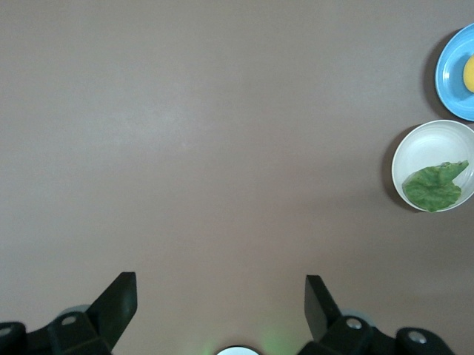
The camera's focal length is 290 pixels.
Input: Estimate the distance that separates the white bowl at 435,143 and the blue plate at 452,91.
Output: About 4.4 in apart.
